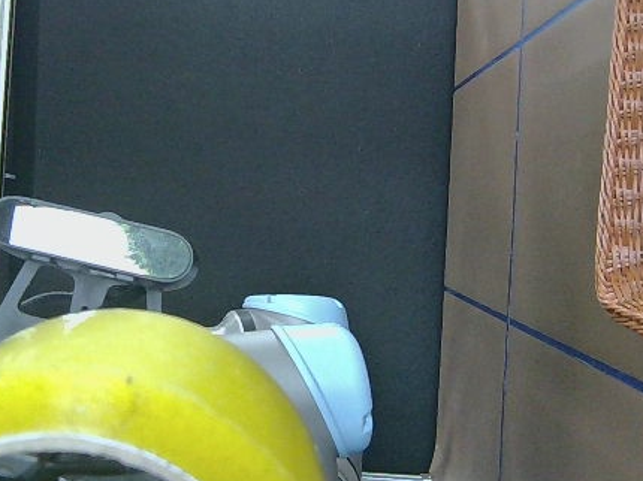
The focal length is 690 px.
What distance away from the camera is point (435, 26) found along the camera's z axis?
54.28 inches

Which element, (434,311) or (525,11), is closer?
(525,11)

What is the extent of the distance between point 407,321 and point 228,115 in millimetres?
547

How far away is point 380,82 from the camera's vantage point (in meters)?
1.381

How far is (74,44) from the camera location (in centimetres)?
135.7

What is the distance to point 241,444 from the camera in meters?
0.120

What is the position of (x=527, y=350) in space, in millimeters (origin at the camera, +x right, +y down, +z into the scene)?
(266, 142, 935)

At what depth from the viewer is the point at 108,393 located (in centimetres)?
11.9

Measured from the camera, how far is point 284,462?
0.126 meters

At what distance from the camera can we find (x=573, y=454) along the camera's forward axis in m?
0.785

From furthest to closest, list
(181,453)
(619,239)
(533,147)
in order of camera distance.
1. (533,147)
2. (619,239)
3. (181,453)

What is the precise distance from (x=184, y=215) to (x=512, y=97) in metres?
0.679

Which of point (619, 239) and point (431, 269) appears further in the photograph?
point (431, 269)

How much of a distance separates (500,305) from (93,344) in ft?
3.194

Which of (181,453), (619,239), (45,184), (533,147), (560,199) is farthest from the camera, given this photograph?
(45,184)

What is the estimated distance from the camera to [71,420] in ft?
0.380

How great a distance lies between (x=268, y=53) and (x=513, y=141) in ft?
1.876

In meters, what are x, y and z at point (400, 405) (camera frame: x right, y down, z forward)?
(0.153, 0.326, 1.411)

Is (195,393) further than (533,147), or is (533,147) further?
(533,147)

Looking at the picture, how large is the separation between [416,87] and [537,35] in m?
0.458

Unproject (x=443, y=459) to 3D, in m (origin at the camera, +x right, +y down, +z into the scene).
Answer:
(0.227, 0.410, 1.352)

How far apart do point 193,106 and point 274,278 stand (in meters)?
0.385

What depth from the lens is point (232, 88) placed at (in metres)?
1.373
